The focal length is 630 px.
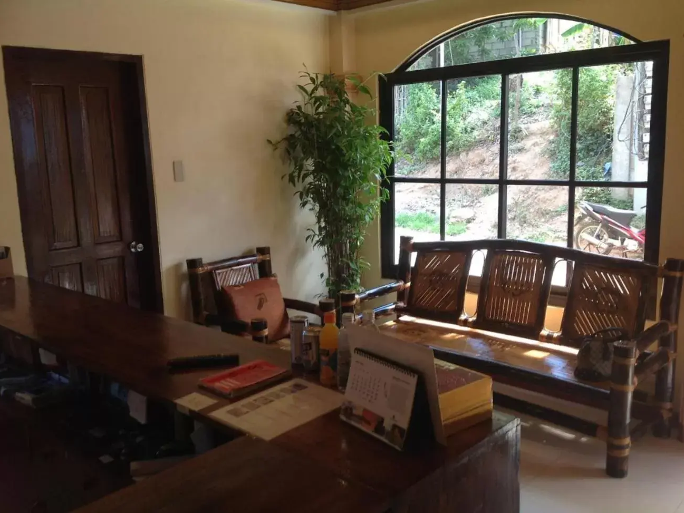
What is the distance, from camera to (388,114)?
4.68 metres

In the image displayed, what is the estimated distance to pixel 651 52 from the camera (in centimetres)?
332

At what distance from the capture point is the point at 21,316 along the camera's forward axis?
8.21ft

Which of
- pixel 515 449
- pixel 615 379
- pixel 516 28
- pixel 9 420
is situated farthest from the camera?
pixel 516 28

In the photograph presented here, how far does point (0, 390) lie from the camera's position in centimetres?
248

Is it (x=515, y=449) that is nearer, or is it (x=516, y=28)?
(x=515, y=449)

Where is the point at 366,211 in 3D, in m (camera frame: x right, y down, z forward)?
(0.17, -0.32, 4.43)

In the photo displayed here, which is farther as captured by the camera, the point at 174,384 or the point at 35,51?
the point at 35,51

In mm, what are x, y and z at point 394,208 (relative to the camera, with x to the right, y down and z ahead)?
(401, -368, 4809)

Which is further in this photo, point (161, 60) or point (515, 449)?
point (161, 60)

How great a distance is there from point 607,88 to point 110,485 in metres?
3.23

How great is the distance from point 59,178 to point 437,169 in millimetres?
2458

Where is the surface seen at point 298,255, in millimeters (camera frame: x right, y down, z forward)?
(-324, -8, 4703)

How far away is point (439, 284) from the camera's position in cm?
393

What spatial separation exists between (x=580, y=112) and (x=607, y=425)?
1.80 meters

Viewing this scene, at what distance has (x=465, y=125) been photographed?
13.9ft

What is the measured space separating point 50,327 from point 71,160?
1.45 metres

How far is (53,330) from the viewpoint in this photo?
2324mm

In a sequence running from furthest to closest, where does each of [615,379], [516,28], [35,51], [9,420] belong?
[516,28] > [35,51] > [615,379] > [9,420]

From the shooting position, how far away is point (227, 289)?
12.6 feet

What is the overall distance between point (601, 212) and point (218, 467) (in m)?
2.98

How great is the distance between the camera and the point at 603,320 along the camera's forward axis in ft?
10.7

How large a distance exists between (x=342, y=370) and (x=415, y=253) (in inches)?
110
